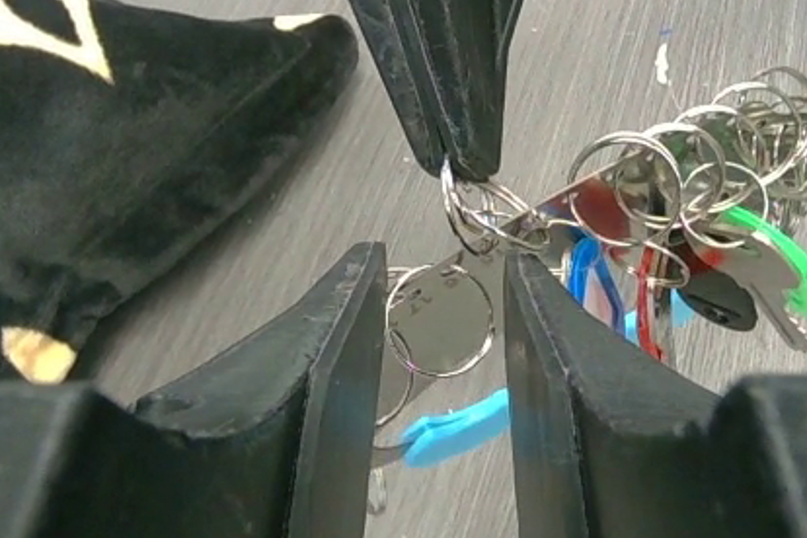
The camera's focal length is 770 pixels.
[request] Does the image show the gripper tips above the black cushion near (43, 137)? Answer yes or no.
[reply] no
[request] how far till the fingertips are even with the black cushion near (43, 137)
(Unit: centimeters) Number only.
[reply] 17.5
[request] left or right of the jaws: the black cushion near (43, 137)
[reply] left
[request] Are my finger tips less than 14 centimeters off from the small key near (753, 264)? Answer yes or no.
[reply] yes
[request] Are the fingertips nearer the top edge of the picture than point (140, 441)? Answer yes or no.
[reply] yes
